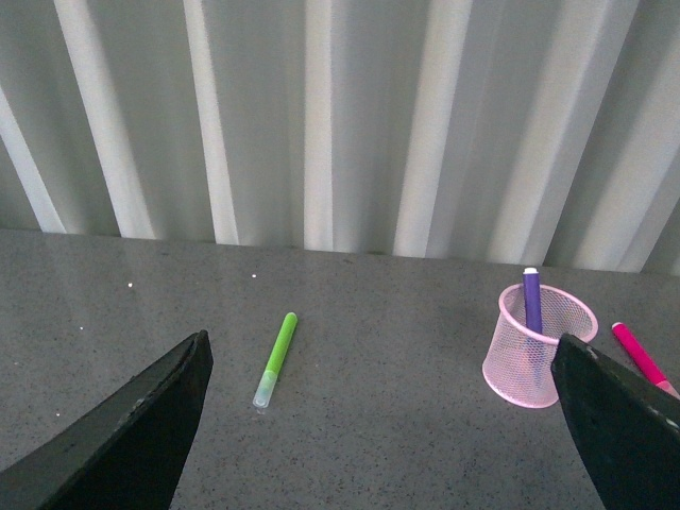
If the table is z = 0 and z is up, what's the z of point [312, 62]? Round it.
28 cm.
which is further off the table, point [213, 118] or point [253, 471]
Point [213, 118].
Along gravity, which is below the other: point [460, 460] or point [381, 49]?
Point [460, 460].
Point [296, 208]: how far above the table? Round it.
6 cm.
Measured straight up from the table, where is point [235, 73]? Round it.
26 cm.
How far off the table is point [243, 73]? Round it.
26 cm.
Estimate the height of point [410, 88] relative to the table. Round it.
25 cm.
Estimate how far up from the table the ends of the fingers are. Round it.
27 cm.
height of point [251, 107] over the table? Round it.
22 cm.
